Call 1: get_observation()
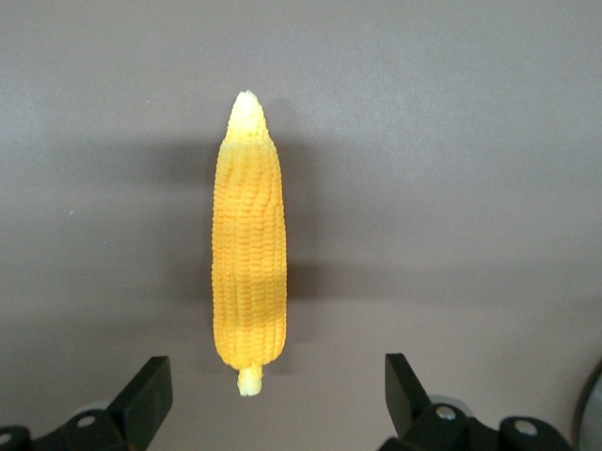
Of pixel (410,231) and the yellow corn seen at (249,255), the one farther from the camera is pixel (410,231).
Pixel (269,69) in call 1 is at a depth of 23.8 cm.
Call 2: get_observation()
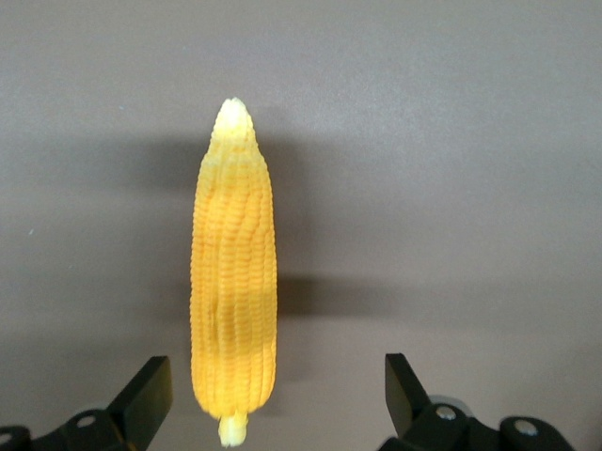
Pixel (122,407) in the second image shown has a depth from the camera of 11.3 cm.
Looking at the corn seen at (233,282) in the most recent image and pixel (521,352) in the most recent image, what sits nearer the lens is the corn seen at (233,282) in the most recent image.
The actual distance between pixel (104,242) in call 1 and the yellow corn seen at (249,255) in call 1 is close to 12.1 cm.
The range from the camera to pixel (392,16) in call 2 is 20.0 cm.
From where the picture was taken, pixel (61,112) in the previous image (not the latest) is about 24.5 cm away.
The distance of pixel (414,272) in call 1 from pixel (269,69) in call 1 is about 17.6 cm.
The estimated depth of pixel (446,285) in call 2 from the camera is 23.7 cm.
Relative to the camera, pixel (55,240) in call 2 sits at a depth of 22.9 cm.
